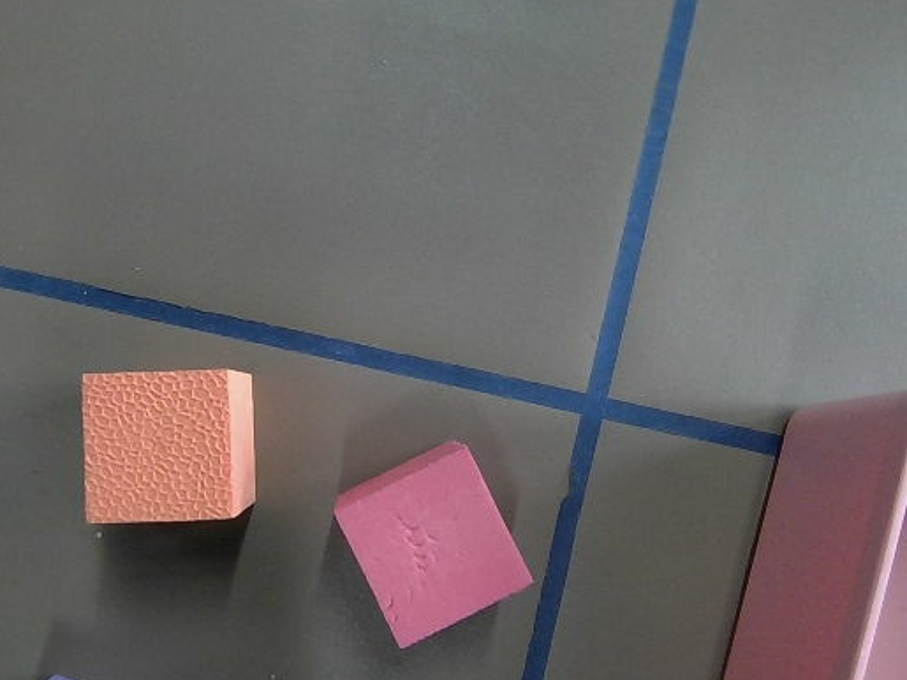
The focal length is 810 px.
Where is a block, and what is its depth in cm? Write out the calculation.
Location: (435, 548)
Edge pixels: (365, 574), (497, 510)
Size in pixels = sqrt((497 - 365)**2 + (574 - 510)**2) = 147 px
Actual size ~ 5.8 cm
Depth = focal length * actual size / size in pixels = 810 * 5.8 / 147 = 32.0 cm
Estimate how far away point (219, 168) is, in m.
0.383
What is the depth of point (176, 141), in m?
0.383
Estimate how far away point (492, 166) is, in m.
0.379
